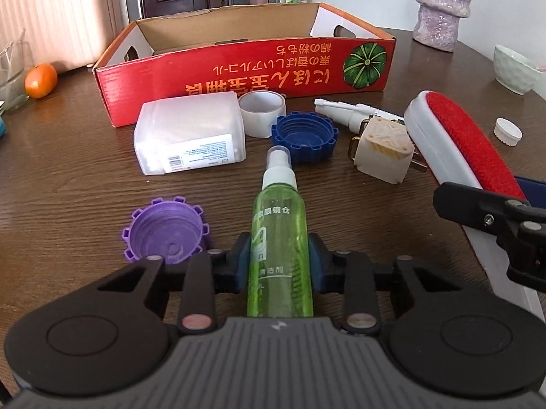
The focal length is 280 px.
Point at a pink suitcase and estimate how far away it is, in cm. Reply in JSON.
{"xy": [85, 13], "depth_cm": 33.4}
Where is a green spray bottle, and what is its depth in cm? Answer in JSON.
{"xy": [278, 272], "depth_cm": 11.1}
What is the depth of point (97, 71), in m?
0.214
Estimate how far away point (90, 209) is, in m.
0.184
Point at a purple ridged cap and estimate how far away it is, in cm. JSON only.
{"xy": [169, 229], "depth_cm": 16.3}
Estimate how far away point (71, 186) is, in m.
0.201
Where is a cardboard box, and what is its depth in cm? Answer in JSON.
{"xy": [305, 49], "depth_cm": 26.5}
